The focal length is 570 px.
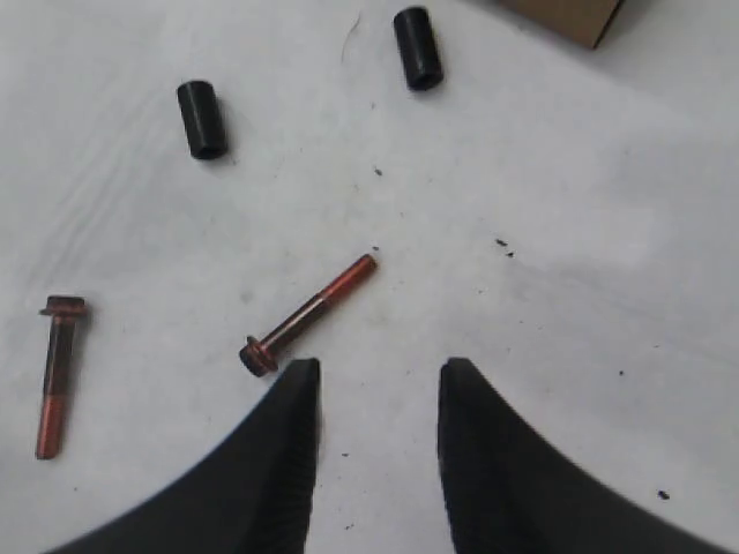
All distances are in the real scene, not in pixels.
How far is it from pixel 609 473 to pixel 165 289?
0.22 m

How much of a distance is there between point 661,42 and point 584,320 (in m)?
0.14

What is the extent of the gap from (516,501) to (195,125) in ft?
0.81

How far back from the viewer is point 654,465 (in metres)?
0.25

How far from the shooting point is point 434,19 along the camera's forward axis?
29.1cm

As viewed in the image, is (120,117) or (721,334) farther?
(120,117)

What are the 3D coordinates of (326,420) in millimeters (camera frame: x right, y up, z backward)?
(-23, -78, -263)

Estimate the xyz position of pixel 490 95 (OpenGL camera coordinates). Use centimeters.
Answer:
(5.7, 7.8, -28.3)

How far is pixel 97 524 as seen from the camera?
0.26 meters

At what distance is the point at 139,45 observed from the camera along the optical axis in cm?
30.0

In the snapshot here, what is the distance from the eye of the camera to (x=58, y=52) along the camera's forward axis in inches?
11.93

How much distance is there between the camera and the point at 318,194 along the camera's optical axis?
282 millimetres

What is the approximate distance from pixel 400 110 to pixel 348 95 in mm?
28

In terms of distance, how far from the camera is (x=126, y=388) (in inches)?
10.71

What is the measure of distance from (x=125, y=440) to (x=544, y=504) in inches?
9.81

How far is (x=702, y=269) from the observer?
26.3cm

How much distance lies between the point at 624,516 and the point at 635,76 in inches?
10.28

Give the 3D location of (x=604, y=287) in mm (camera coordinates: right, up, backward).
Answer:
(106, -16, -265)

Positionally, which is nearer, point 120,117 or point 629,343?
point 629,343

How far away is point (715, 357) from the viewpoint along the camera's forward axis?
257mm
